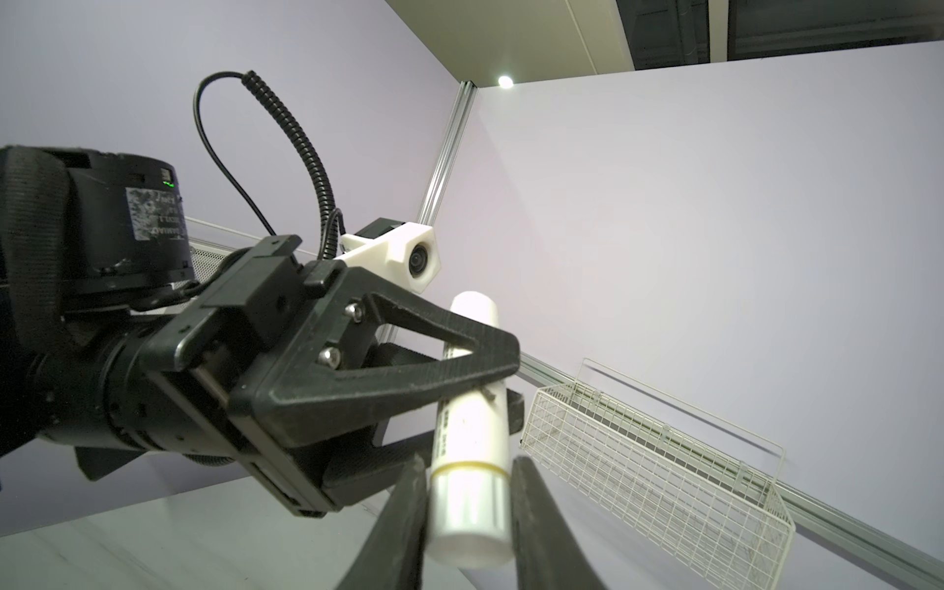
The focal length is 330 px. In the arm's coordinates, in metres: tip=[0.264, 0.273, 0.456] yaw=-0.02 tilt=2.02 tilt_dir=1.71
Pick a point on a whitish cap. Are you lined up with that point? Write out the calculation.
Whitish cap: at (468, 516)
Spot straight below the gripper: (468, 477)
Error right in the picture ≈ 0.001 m
Error up in the picture ≈ -0.013 m
Picture right, in the arm's axes = (cos(yaw), sin(yaw)) = (cos(-0.02), sin(-0.02)) = (1.000, -0.020)
Picture up, in the arm's axes = (-sin(yaw), cos(yaw)) = (0.020, 1.000)
Move = error right · picture right + error up · picture up = 0.001 · (1.000, -0.020) + (-0.013) · (0.020, 1.000) = (0.001, -0.013) m
New position = tip + move = (0.264, 0.273) + (0.001, -0.013) = (0.265, 0.260) m
Distance to move = √(0.001² + (-0.013)²) = 0.013 m
Lined up (within 0.02 m)? 0.013 < 0.02, so yes
